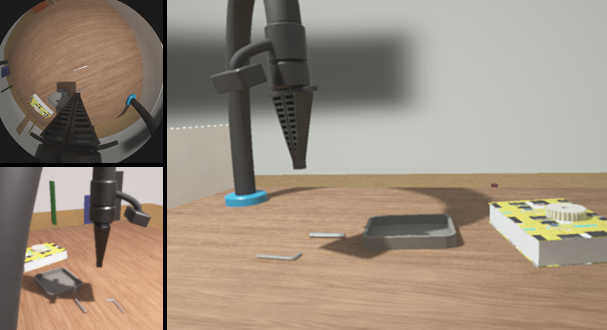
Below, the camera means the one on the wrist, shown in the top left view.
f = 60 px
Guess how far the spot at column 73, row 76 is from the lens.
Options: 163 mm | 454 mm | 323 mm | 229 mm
229 mm
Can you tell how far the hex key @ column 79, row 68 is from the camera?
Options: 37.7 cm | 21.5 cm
21.5 cm
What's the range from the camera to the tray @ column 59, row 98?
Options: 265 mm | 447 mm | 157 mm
265 mm
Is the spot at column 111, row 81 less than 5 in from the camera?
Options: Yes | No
No
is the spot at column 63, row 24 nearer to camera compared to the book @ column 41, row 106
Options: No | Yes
Yes
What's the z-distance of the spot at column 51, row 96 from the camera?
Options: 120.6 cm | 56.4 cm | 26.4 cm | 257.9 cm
26.4 cm
